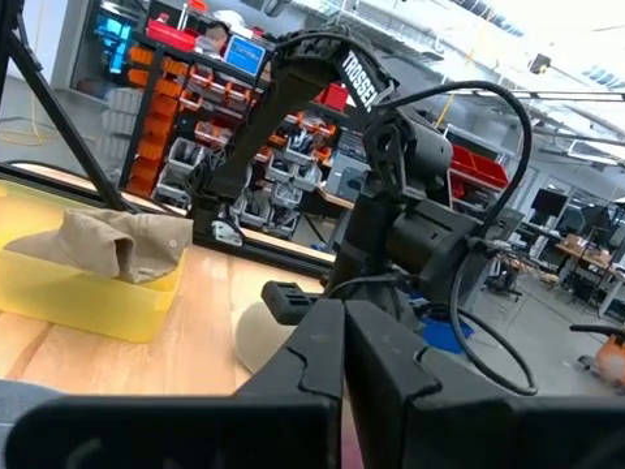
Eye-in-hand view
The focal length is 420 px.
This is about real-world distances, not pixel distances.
- Work out how far the point at x=382, y=378 is from the point at x=602, y=183.
- 566 cm.
- how far past the point at x=567, y=25 is the point at x=586, y=106, depth-wise
- 59 cm.
- Which has the lower depth value, the point at x=602, y=183 or the point at x=382, y=378?
- The point at x=382, y=378.
